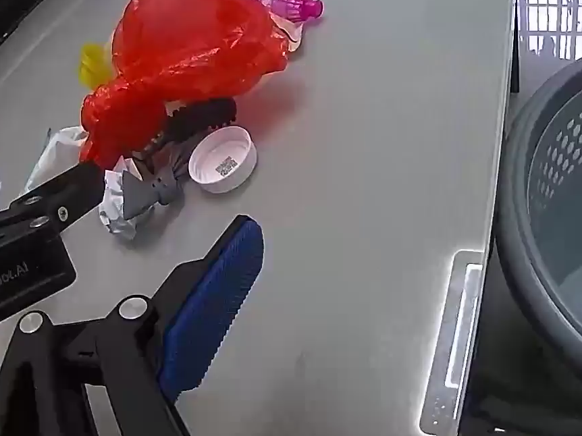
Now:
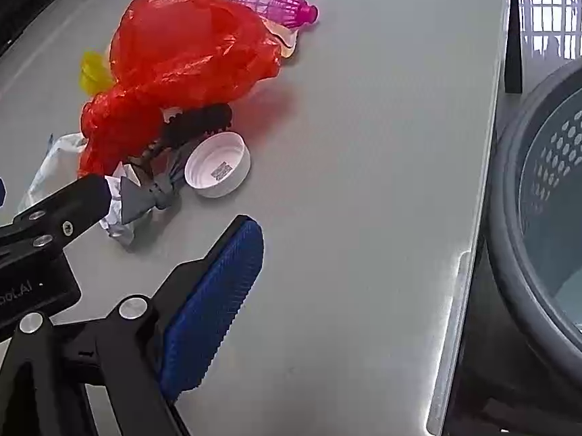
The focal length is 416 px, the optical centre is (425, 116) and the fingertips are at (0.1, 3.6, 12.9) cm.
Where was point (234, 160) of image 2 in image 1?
[239, 155]
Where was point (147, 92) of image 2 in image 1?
[152, 84]
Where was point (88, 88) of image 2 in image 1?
[88, 80]
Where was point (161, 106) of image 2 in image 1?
[164, 99]
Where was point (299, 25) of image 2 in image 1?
[304, 20]
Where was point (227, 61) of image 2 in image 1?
[235, 53]
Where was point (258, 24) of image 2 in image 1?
[266, 17]
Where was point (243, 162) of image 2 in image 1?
[249, 158]
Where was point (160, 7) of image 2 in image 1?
out of view
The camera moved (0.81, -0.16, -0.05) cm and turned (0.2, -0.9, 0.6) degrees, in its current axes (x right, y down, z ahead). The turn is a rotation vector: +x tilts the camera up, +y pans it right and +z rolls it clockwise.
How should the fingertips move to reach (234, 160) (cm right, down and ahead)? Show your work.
In image 1: (239, 155)
Lens distortion: too large to triangulate
Depth ≈ 21.4 cm
Right of the camera ≈ -10.7 cm
Down from the camera ≈ 2.5 cm
From the fingertips = (right, down, depth) − fingertips = (-10.7, 2.5, 21.4) − (0.1, 3.6, 12.9) = (-10.8, -1.1, 8.5) cm
Is that point where the fingertips would close? no
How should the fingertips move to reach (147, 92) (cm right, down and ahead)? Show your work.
In image 1: (152, 84)
Lens distortion: too large to triangulate
Depth ≈ 19.1 cm
Right of the camera ≈ -15.2 cm
Down from the camera ≈ -1.3 cm
From the fingertips = (right, down, depth) − fingertips = (-15.2, -1.3, 19.1) − (0.1, 3.6, 12.9) = (-15.3, -4.9, 6.2) cm
Is that point where the fingertips would close? no
